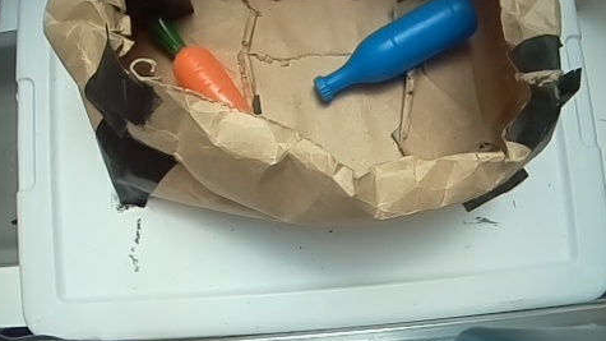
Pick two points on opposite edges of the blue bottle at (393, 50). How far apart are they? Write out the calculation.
Real span ≈ 10.9 cm
Edges: (317, 94), (473, 6)
Span in pixels = √((473 − 317)² + (94 − 6)²) = 179 px
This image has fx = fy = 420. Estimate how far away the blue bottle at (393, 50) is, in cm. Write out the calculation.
Depth = focal length × real span / span in pixels = 420 × 10.9 / 179 = 25.6 cm
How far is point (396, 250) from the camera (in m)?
0.274
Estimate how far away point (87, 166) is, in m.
0.291
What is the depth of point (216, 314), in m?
0.277
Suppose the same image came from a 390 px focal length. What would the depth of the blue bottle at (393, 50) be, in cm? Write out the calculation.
Depth = focal length × real span / span in pixels = 390 × 10.9 / 179 = 23.7 cm
